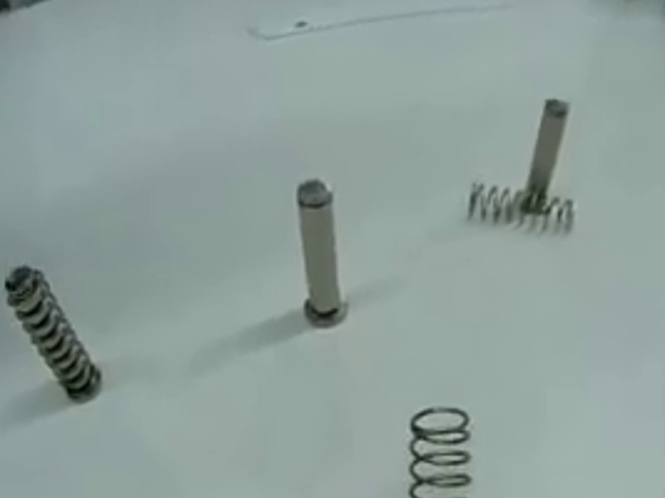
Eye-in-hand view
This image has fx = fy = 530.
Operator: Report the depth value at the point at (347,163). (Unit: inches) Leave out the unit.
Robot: 11.4
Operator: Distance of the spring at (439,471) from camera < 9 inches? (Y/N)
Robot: Y
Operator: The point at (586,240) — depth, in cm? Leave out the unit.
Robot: 23.1
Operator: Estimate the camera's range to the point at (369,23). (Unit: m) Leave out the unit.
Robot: 0.488
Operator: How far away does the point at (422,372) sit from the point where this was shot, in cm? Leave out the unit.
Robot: 18.3
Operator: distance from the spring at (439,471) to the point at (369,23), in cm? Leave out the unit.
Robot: 44.5
